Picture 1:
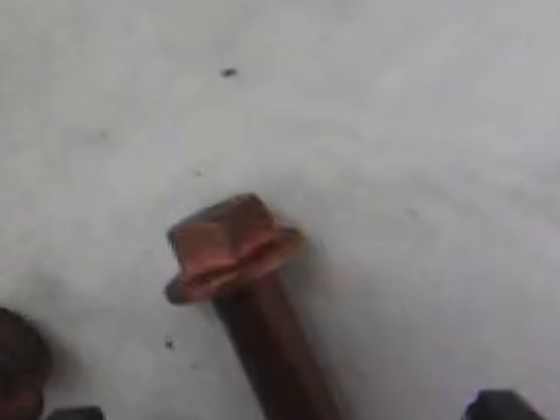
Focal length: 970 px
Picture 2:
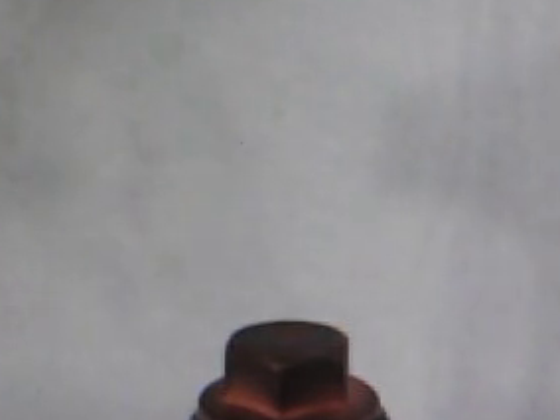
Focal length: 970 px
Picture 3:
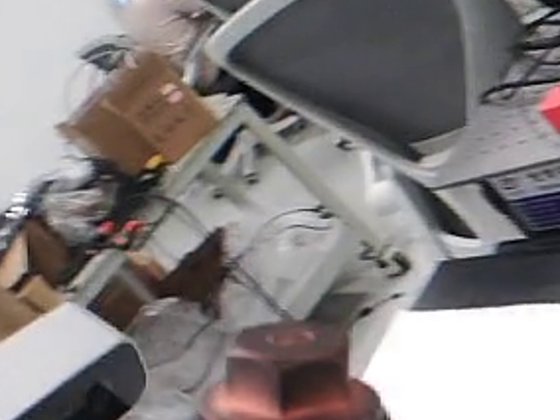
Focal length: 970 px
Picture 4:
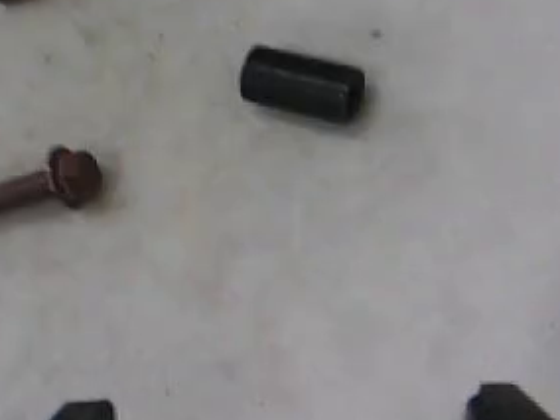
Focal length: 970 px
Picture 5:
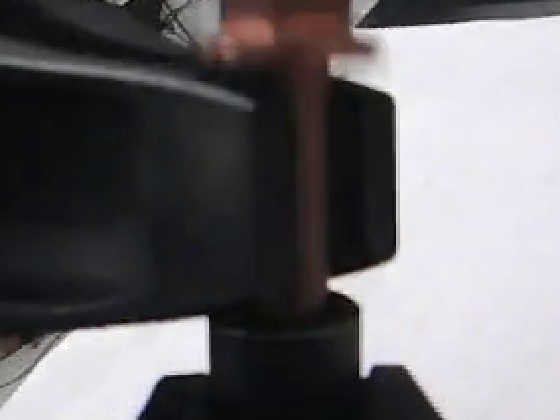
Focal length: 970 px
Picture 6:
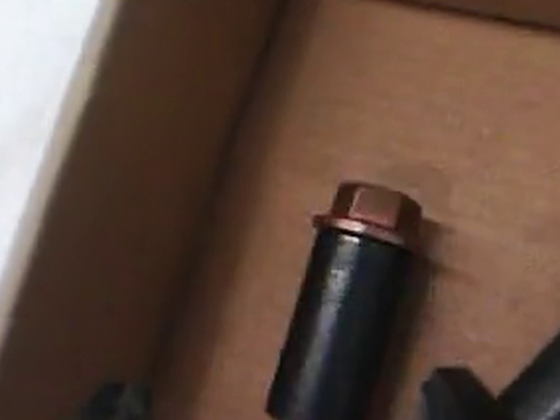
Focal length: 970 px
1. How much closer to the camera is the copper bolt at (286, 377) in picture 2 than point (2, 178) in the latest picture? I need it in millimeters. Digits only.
118
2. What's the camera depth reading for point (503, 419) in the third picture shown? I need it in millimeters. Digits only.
560
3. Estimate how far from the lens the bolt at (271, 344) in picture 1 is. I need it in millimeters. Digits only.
131
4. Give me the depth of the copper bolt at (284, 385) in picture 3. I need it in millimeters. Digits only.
101
